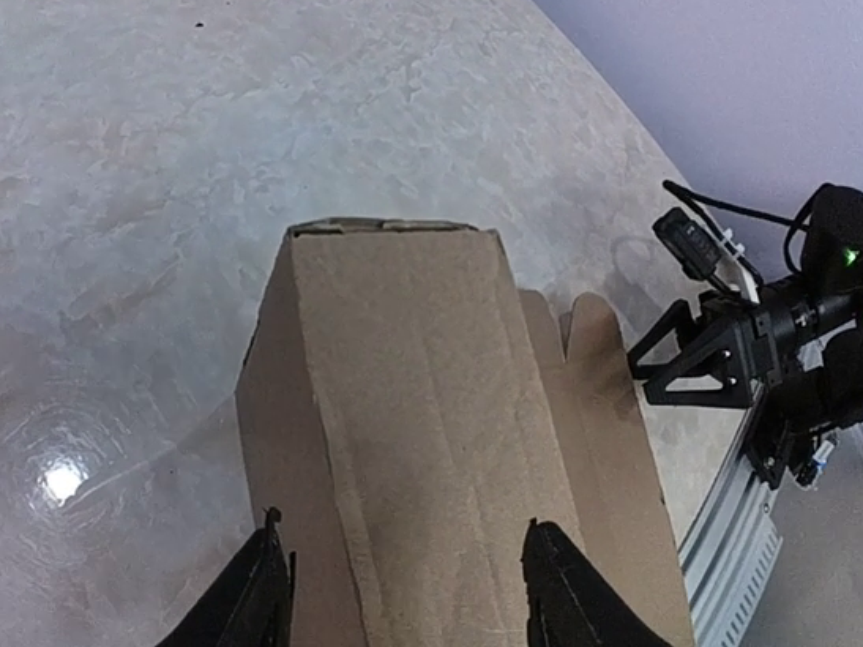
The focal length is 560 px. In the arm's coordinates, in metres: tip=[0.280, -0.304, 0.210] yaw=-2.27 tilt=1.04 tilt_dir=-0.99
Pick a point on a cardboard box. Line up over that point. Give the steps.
Cardboard box: at (403, 434)
Where the gripper would land: (357, 552)
Offset right in the image ≈ 0.010 m
Offset up in the image ≈ 0.028 m
Image right, in the arm's axes = (cos(yaw), sin(yaw)) = (cos(-2.27), sin(-2.27)) = (-0.644, -0.765)
Image up, in the arm's axes = (-sin(yaw), cos(yaw)) = (0.765, -0.644)
Move = offset right × image right + offset up × image up = 0.010 × (-0.644, -0.765) + 0.028 × (0.765, -0.644) = (0.015, -0.026) m
Target = tip + move = (0.280, -0.304) + (0.015, -0.026) = (0.295, -0.330) m
Length of the move = √(0.015² + (-0.026)²) = 0.030 m
Lined up before the move (within 0.02 m)? 0.030 ≥ 0.02, so no
